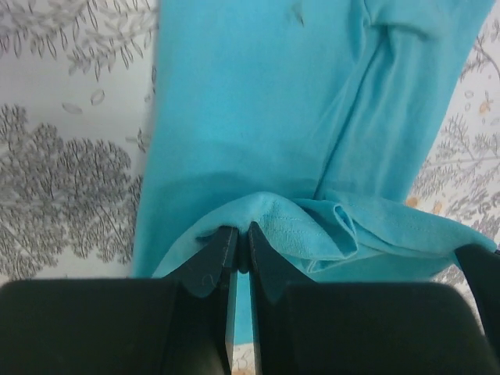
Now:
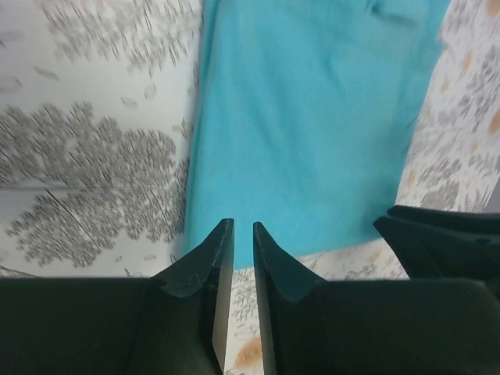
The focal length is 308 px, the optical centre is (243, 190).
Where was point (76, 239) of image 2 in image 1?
[11, 253]
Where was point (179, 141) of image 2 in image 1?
[134, 154]
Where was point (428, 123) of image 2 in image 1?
[459, 149]
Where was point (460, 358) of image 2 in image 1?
on the gripper
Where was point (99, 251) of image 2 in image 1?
[40, 268]
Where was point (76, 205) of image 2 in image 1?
[11, 217]
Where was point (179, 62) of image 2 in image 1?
[133, 65]
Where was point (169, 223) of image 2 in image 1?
[125, 242]
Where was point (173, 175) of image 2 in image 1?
[127, 191]
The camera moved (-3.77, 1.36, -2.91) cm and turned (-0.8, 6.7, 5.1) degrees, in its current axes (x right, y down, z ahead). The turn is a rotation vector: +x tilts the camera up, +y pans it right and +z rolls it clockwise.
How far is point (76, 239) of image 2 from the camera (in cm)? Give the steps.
Match in image 1: (11, 253)
Lens distortion: small
Corrected for the turn = (11, 253) rotated by (0.8, -6.7, -5.1) degrees = (-43, 279)
Disparity in x = -43 - 76 = -119 px
Pixels from centre = -43 - 243 = -286 px
Depth = (focal length · move right - pixels from centre · move ahead) / disparity = (308 · (-3.77) - (-286) · (-2.91)) / (-119) = (-1161.16 - 832.26) / (-119) = -1993.42 / (-119) = 16.8 cm
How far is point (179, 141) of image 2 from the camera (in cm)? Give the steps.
Match in image 1: (134, 154)
Lens distortion: small
Corrected for the turn = (134, 154) rotated by (0.8, -6.7, -5.1) degrees = (88, 160)
Disparity in x = 88 - 179 = -91 px
Pixels from centre = 88 - 243 = -155 px
Depth = (focal length · move right - pixels from centre · move ahead) / disparity = (308 · (-3.77) - (-155) · (-2.91)) / (-91) = (-1161.16 - 451.05) / (-91) = -1612.21 / (-91) = 17.7 cm
